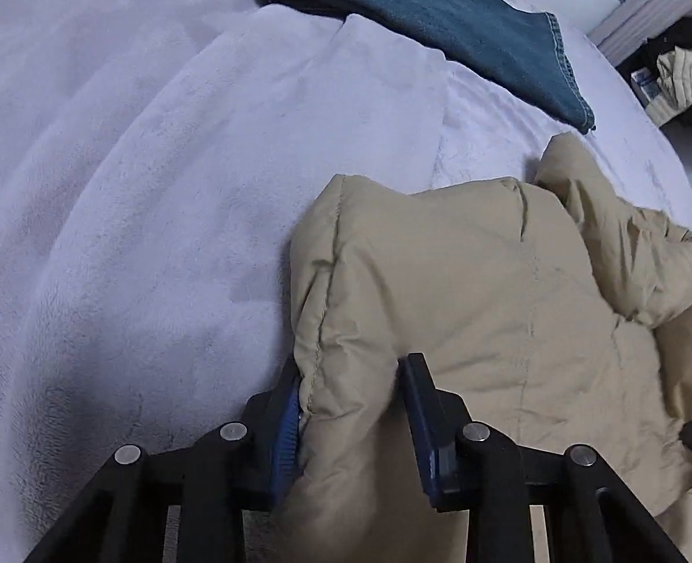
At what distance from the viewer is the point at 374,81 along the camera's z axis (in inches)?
8.62

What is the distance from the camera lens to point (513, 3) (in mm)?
568

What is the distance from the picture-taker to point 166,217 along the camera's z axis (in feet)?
0.411

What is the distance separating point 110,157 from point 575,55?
95.1 cm

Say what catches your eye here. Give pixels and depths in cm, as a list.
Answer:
- beige puffer jacket (497,293): 14.7 cm

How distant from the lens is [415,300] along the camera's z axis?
0.420 ft

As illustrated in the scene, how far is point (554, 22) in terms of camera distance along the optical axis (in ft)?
1.211

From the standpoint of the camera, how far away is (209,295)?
12.6cm

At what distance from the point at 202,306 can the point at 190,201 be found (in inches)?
1.72

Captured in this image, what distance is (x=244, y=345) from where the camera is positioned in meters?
0.127

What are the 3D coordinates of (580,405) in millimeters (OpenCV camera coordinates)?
(122, 66, 152)

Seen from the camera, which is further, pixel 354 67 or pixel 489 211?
pixel 354 67

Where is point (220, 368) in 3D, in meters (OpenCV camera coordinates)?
(-0.044, 0.031, 0.119)

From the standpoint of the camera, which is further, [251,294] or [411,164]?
[411,164]

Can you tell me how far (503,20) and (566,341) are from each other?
0.430 m

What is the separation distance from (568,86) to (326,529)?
0.520m

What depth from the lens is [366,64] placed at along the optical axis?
22.1cm

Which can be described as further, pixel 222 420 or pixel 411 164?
pixel 411 164
